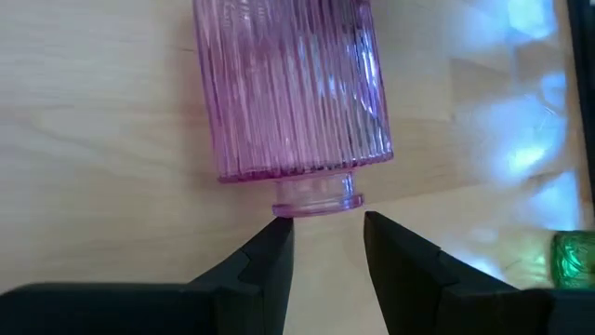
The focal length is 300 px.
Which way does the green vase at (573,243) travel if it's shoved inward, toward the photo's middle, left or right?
left
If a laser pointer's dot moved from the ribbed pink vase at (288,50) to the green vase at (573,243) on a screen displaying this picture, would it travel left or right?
right
